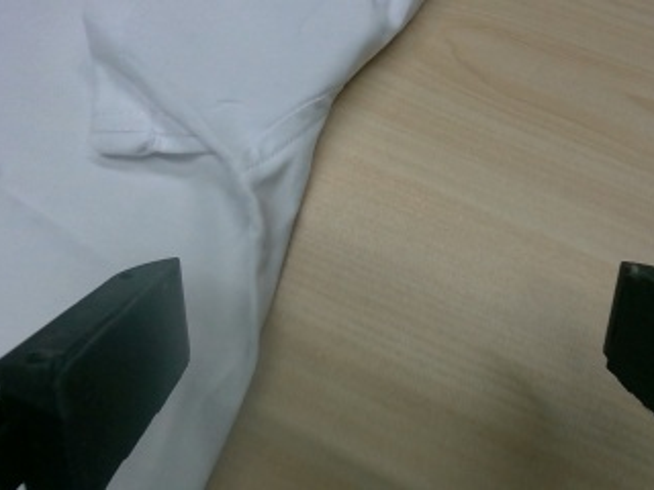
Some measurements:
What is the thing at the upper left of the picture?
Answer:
It is a piece of white fabric that looks like a shirt.
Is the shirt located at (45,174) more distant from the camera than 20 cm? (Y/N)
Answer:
N
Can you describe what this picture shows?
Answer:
A white garment, which looks like a shirt with a sleeve, lies on a light wood-grain surface between the dark fingers of a gripper.
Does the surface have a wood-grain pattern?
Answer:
Yes, it does.
